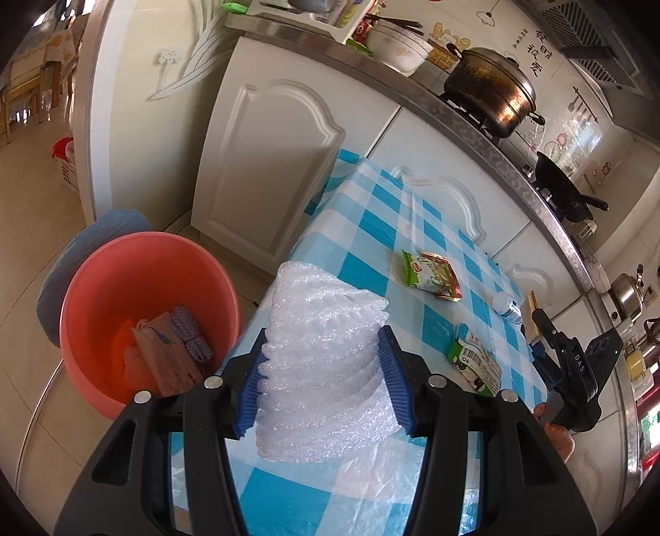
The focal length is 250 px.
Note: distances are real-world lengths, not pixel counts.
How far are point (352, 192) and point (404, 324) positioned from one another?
21.5 centimetres

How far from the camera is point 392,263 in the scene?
304 mm

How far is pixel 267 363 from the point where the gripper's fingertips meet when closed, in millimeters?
45

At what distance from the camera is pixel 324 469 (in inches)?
5.11

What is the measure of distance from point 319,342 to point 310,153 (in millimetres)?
521

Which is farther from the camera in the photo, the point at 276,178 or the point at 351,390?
the point at 276,178

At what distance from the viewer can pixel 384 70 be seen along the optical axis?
0.35 meters

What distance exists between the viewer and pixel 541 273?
1.742 ft

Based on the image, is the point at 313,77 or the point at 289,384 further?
the point at 313,77

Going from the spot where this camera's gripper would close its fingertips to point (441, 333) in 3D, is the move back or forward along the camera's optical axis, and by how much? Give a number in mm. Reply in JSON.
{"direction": "forward", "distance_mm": 141}

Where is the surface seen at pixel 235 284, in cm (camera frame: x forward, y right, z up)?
(85.1, -31.9, -5.4)

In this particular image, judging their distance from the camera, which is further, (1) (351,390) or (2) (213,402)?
(1) (351,390)

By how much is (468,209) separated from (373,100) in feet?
1.05

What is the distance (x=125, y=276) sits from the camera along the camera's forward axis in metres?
0.26

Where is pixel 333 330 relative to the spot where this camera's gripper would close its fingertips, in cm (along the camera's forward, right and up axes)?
(-3.0, 0.3, 1.0)

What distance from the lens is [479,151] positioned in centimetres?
39.7

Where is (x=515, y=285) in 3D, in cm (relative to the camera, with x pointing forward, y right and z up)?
(56.7, 53.5, -4.7)

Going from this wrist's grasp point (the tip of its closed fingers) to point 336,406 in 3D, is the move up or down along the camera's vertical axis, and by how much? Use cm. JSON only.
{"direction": "down", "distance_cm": 2.4}

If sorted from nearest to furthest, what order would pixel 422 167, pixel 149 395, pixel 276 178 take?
pixel 149 395 → pixel 422 167 → pixel 276 178

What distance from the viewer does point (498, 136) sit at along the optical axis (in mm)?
546

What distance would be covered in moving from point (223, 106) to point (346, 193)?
1.385 feet

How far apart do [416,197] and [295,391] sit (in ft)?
1.65

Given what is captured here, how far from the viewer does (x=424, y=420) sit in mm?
63

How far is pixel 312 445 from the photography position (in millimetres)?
92

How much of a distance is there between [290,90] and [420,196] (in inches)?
14.58

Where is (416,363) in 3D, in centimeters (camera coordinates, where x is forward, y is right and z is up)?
(8.9, 3.5, -3.6)

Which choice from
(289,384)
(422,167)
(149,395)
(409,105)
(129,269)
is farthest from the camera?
(422,167)
